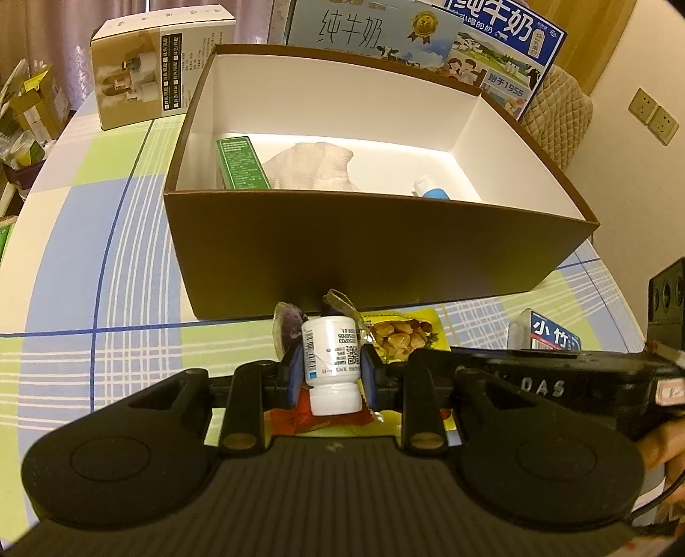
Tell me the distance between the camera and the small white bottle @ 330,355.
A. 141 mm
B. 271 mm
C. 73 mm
A.
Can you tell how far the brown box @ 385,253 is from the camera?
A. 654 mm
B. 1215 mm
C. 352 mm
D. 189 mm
D.
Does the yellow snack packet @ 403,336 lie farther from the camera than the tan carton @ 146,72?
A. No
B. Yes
A.
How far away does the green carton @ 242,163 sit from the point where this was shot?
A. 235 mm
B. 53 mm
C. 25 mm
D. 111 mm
A.
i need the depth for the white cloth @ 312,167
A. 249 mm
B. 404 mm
A.
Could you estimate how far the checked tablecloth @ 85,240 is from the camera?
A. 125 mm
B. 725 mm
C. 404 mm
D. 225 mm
D.
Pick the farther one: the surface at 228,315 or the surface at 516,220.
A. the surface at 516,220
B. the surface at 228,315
B.
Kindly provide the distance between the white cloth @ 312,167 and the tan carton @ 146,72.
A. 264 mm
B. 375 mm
A.
